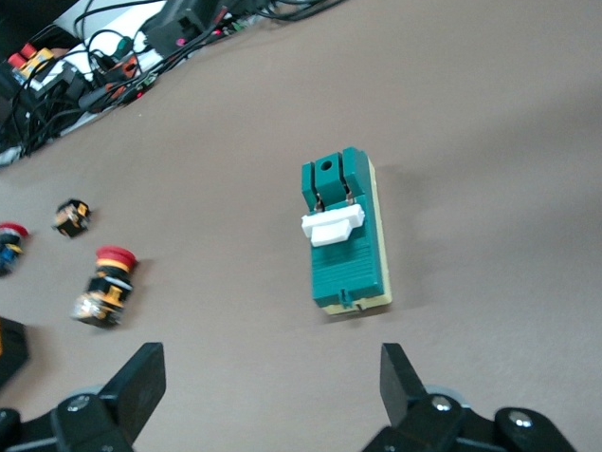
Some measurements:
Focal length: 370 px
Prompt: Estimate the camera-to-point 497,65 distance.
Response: From where the picture was taken, point 497,65 is about 29.9 centimetres away.

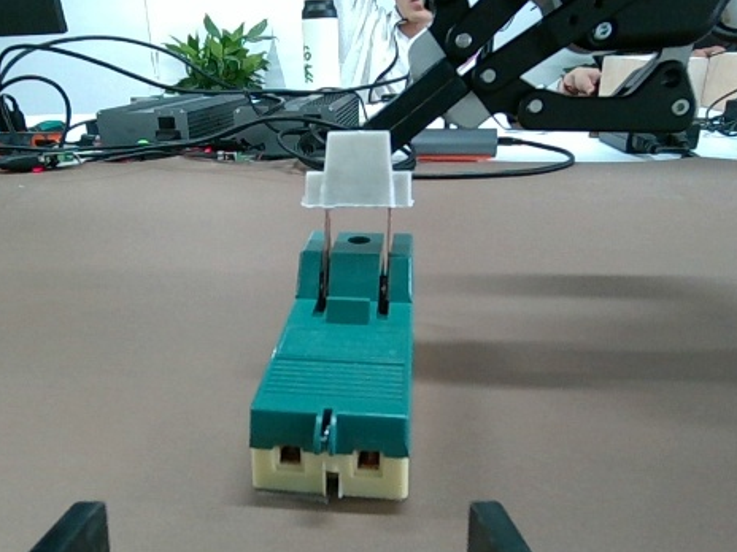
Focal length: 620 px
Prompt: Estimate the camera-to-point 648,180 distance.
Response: From where the picture was taken, point 648,180 is about 56.6 centimetres away.

